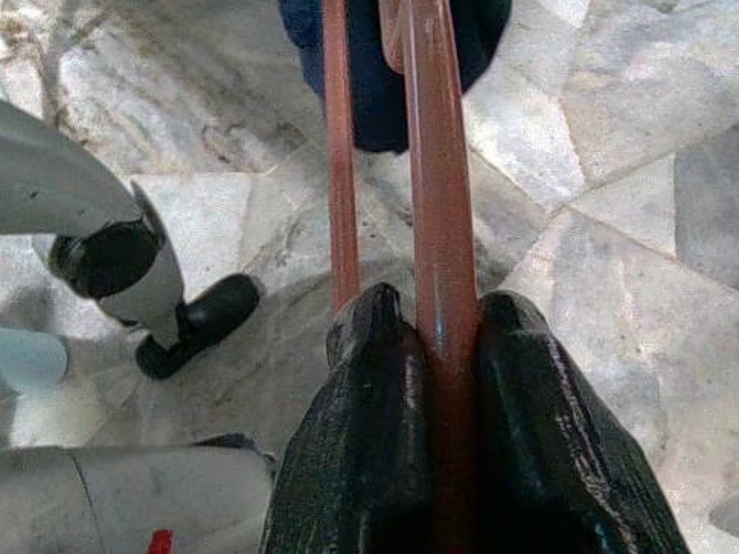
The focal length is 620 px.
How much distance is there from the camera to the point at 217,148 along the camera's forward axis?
0.920 meters

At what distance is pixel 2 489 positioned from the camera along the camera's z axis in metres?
0.259

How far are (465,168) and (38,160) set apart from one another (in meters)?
0.382

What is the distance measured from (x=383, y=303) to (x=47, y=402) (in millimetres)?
862

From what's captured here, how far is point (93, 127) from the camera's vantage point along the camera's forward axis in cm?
95.2

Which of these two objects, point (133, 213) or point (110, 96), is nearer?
point (133, 213)

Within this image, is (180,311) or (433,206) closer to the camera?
(433,206)

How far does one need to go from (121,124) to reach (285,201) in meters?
0.287

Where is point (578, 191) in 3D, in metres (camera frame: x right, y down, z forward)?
(0.300, -0.124, 0.877)

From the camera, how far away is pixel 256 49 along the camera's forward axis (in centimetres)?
97.2

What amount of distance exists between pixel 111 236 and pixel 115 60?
1.991 feet

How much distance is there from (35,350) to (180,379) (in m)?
0.190

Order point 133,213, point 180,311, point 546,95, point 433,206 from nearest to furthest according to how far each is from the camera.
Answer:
1. point 433,206
2. point 133,213
3. point 180,311
4. point 546,95

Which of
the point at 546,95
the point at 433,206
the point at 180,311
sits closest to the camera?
the point at 433,206

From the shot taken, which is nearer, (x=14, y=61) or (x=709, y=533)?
(x=709, y=533)

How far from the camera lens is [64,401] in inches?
32.27

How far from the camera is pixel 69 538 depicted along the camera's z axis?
27.2cm

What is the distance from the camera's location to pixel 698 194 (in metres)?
0.867

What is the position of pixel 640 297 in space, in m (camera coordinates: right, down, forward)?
(0.371, 0.028, 0.824)

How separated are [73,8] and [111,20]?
72 millimetres

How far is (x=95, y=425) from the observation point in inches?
31.77

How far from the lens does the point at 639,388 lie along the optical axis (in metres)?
0.788

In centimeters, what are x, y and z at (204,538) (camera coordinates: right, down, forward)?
(-9.4, 15.0, 35.1)
